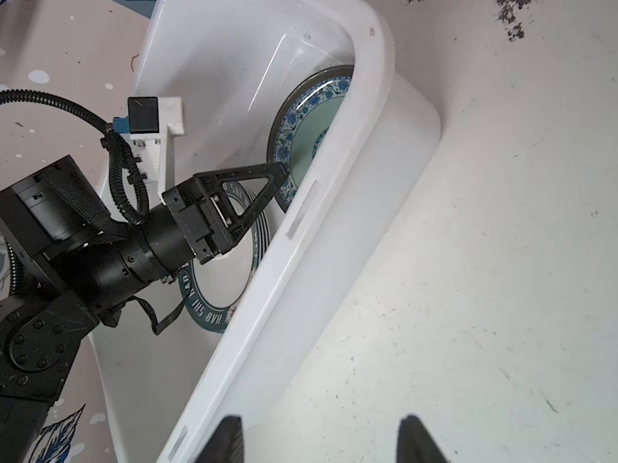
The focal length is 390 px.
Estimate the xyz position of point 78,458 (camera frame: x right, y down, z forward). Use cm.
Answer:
(-41.6, 38.3, 74.4)

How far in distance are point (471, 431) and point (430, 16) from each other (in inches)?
12.80

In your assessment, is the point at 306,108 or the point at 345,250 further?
the point at 306,108

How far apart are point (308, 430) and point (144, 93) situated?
1.258 ft

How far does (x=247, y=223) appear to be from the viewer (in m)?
0.365

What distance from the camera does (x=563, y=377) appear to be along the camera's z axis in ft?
0.851

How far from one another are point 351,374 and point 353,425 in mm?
43

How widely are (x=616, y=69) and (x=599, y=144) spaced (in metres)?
0.046

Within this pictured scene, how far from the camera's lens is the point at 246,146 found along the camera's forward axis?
1.679 feet

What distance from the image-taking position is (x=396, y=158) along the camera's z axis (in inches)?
10.91

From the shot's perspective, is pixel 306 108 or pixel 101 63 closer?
pixel 306 108

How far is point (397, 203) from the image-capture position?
1.080ft

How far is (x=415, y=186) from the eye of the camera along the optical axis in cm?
34.2

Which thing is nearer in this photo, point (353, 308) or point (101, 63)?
point (353, 308)

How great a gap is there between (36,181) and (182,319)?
10.72 inches

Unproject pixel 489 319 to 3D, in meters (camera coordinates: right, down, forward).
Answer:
(0.136, 0.061, 0.294)

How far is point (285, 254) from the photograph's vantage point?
0.783 ft

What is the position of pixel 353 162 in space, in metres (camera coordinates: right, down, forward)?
(0.025, -0.036, 0.215)

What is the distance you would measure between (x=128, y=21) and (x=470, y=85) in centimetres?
42.4

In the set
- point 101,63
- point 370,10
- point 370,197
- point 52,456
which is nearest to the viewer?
point 370,10

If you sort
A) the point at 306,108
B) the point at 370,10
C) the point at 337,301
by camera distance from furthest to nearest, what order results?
the point at 306,108 > the point at 337,301 > the point at 370,10

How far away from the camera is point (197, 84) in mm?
458

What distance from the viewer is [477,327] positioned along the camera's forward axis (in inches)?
11.82
